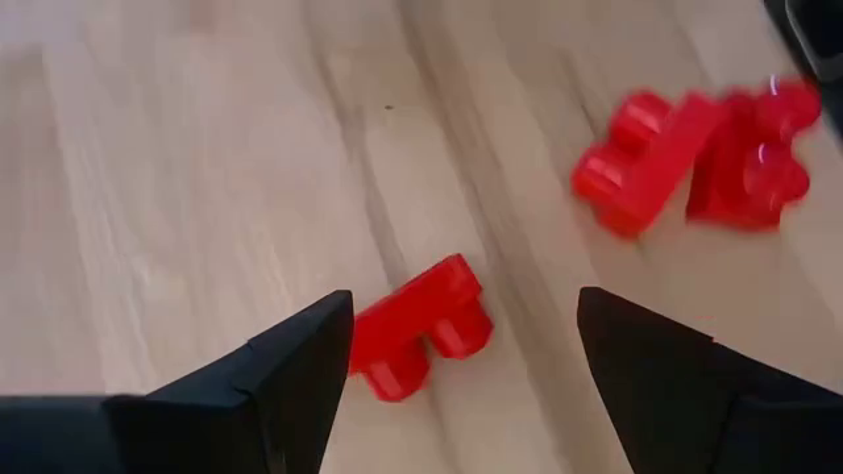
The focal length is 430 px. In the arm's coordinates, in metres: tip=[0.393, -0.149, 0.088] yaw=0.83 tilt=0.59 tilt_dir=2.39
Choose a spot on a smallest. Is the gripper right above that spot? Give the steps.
Smallest: pixel (422, 327)
Going straight down, the gripper lands at: (449, 328)
Offset right in the picture ≈ -0.011 m
Offset up in the picture ≈ 0.001 m
Picture right, in the arm's axes = (cos(yaw), sin(yaw)) = (cos(0.83), sin(0.83)) = (0.675, 0.738)
Picture up, in the arm's axes = (-sin(yaw), cos(yaw)) = (-0.738, 0.675)
Move = offset right × picture right + offset up × picture up = -0.011 × (0.675, 0.738) + 0.001 × (-0.738, 0.675) = (-0.008, -0.007) m
Target = tip + move = (0.393, -0.149) + (-0.008, -0.007) = (0.385, -0.156) m
Length of the move = √((-0.008)² + (-0.007)²) = 0.011 m
Lined up (within 0.02 m)? 0.011 < 0.02, so yes
